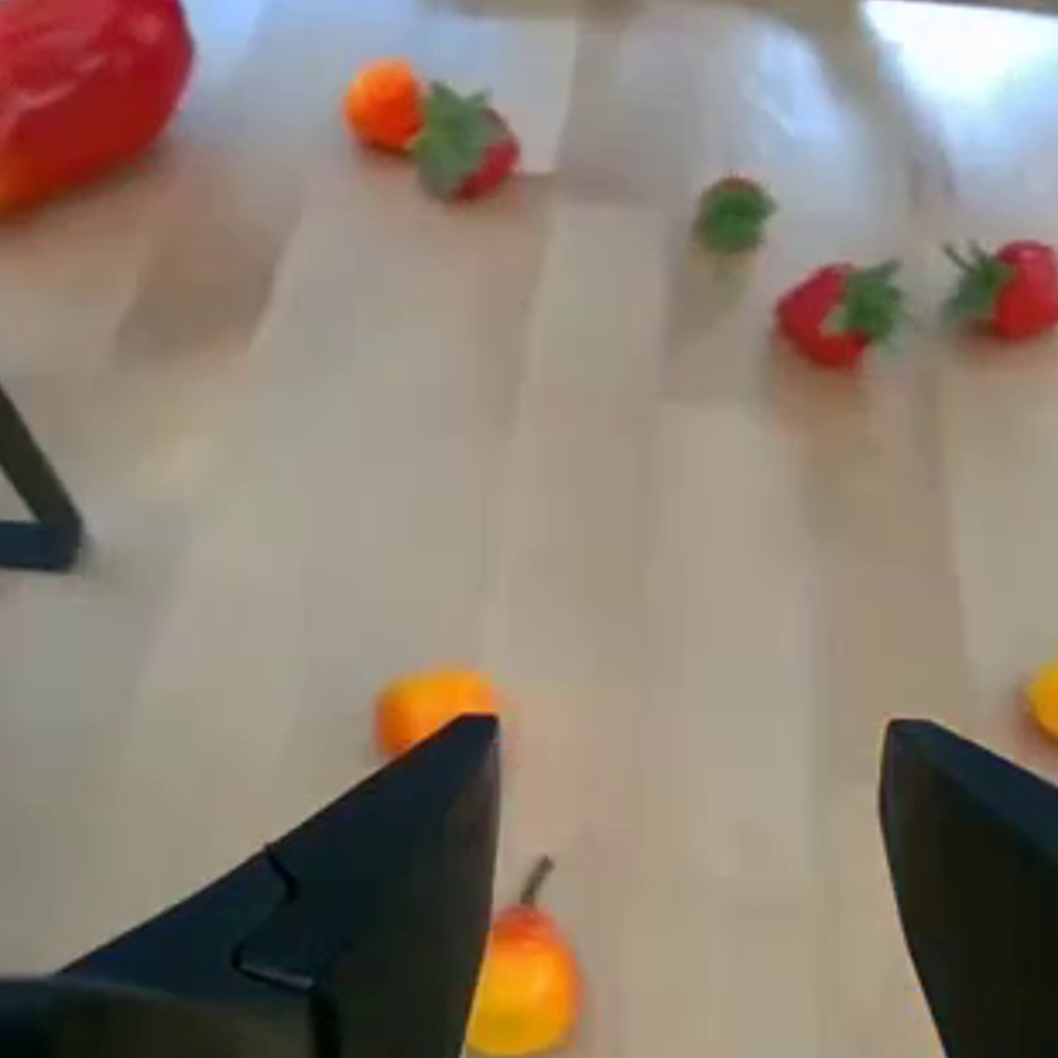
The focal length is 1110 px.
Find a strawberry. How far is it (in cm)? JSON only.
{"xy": [1011, 299], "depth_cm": 37.9}
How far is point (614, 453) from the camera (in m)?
0.359
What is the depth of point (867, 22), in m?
0.509
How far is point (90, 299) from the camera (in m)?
0.389
